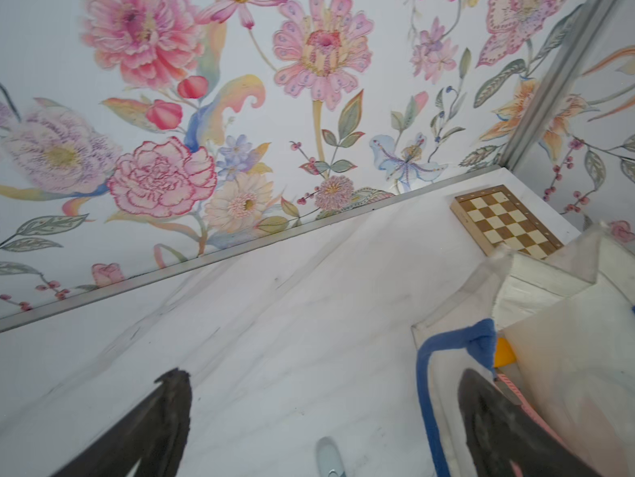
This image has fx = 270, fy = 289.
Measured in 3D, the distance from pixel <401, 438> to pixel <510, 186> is 544 mm.
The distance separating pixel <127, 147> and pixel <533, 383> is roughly 608 mm.
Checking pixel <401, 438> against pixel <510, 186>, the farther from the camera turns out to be pixel <510, 186>.
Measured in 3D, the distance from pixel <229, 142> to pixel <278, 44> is 149 mm.
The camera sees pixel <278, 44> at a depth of 354 mm.
